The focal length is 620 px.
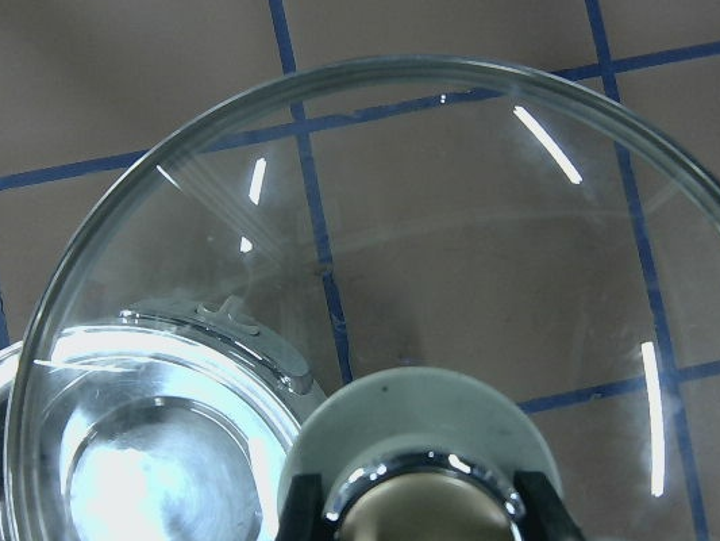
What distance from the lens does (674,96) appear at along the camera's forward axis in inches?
18.46

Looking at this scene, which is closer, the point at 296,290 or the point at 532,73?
the point at 532,73

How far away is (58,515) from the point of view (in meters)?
0.199

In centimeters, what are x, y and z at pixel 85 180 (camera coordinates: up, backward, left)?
(6.6, -46.4, 20.1)

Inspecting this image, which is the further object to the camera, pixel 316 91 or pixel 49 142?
pixel 49 142

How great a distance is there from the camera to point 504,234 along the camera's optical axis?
463 mm

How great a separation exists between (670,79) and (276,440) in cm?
39.2

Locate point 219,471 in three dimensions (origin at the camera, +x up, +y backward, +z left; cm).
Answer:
(-10.5, -32.6, 7.3)

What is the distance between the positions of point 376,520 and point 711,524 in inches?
17.29

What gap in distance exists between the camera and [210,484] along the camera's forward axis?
326 millimetres

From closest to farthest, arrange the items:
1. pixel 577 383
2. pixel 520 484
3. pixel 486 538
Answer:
pixel 486 538
pixel 520 484
pixel 577 383

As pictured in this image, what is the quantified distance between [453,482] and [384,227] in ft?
1.123

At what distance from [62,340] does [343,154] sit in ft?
0.967

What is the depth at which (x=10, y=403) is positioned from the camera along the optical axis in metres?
0.204

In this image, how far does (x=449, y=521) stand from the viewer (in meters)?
0.127

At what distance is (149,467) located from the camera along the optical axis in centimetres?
32.7

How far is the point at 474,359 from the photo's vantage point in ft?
1.507

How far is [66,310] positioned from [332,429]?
104 mm

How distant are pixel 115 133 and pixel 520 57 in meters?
0.307

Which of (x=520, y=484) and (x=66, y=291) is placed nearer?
(x=520, y=484)

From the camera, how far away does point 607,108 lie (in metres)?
0.186

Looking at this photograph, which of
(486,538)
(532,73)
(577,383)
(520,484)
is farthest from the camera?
(577,383)

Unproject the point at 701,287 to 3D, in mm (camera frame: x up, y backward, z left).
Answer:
(-13, -462, -257)
